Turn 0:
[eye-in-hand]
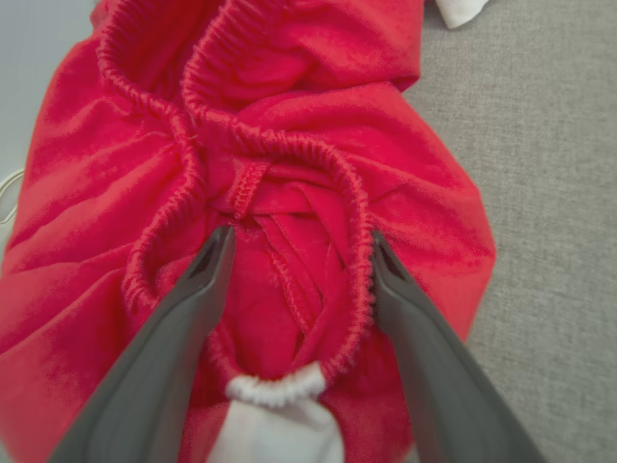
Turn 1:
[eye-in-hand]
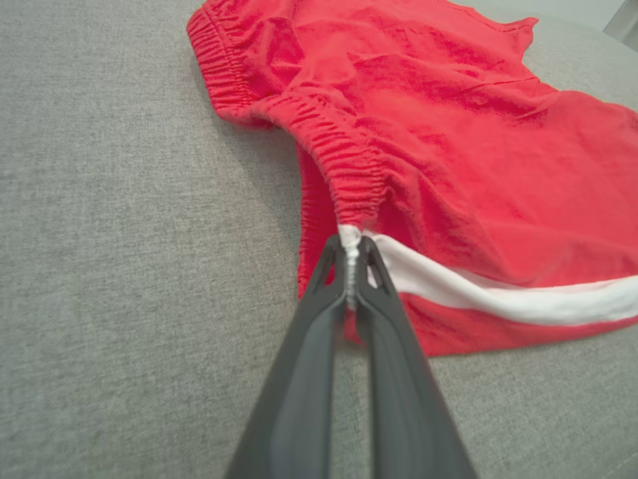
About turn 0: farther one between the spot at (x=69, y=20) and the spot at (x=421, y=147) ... The spot at (x=69, y=20)
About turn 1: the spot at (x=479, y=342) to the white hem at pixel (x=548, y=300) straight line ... 1.5 inches
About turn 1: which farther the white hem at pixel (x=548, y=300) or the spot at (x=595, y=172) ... The spot at (x=595, y=172)
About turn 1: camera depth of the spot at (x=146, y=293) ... 4.4 inches
